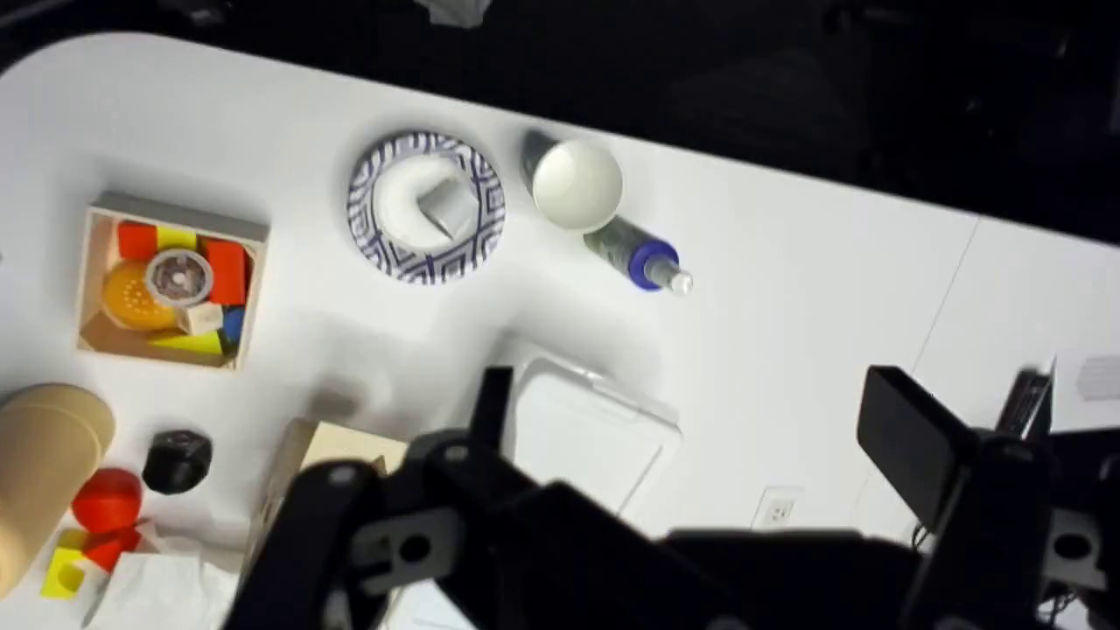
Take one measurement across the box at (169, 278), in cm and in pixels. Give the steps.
True span ~ 14.3 cm
Opposite edges: (158, 360), (179, 206)
Span in the image = sqrt((179 - 158)**2 + (360 - 206)**2) = 155 px
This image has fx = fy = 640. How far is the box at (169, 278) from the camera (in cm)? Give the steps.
Distance = focal length * true span / span in the image = 640 * 14.3 / 155 = 59.0 cm
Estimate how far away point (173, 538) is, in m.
0.68
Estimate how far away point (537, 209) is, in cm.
68.9
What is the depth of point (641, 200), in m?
0.72
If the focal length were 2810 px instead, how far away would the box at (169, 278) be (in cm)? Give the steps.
Distance = focal length * true span / span in the image = 2810 * 14.3 / 155 = 259.2 cm
